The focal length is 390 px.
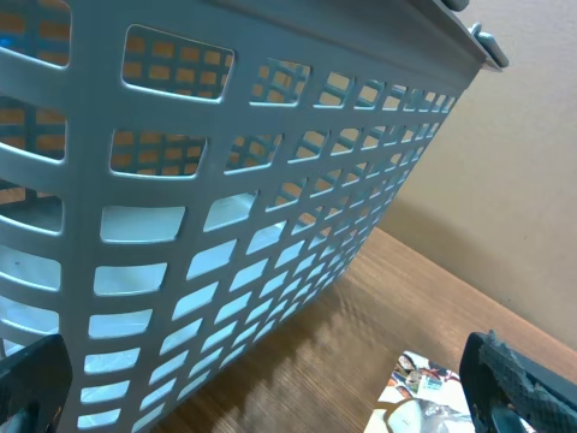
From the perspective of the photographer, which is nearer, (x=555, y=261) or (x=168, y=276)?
(x=168, y=276)

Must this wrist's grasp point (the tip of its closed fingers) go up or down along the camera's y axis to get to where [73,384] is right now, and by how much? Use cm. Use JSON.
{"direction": "down", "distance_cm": 2.7}

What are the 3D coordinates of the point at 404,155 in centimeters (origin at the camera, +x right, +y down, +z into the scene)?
(8.5, -4.5, 29.3)

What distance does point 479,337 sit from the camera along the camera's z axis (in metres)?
0.092

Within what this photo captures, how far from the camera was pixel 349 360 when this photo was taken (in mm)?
372

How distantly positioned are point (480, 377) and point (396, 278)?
1.534ft

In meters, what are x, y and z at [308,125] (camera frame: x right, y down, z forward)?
(0.007, -0.034, 0.148)

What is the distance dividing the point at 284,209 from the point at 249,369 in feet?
0.640

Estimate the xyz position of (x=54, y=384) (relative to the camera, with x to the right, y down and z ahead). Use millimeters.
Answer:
(-54, 38, 86)

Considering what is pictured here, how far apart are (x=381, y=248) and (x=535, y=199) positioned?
0.216 metres

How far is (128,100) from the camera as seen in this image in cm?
8.7

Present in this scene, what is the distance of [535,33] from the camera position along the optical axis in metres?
0.511

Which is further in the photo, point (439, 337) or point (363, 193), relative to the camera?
point (439, 337)

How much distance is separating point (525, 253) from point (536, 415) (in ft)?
1.868

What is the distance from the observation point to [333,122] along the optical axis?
0.163 m

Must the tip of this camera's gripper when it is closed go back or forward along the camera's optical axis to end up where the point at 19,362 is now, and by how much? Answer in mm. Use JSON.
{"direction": "back", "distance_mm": 20}

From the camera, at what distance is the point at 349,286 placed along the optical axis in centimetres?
48.4

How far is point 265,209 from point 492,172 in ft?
1.673

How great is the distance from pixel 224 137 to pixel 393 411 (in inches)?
12.16

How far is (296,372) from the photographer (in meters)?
0.336

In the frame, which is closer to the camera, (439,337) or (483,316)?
(439,337)

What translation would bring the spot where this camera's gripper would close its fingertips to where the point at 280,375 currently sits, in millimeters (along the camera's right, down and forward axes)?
(-1, 100, 232)

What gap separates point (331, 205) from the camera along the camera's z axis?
0.226 metres

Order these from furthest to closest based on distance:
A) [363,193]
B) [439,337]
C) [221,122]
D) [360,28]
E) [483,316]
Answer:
1. [483,316]
2. [439,337]
3. [363,193]
4. [360,28]
5. [221,122]

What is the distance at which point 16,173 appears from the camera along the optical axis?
0.092 meters

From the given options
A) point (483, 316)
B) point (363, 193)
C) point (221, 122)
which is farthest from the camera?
point (483, 316)

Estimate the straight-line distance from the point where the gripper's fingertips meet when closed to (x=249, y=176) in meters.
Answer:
0.063
